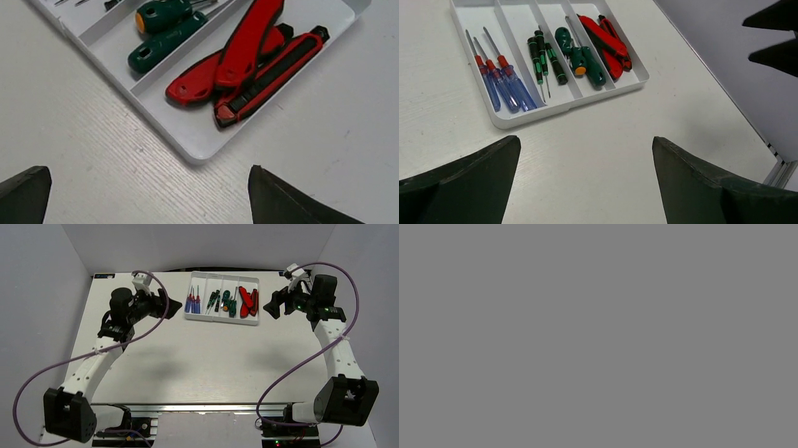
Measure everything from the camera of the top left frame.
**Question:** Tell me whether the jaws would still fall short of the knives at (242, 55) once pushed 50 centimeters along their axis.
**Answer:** No

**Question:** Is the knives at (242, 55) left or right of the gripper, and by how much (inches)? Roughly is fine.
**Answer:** 3 inches right.

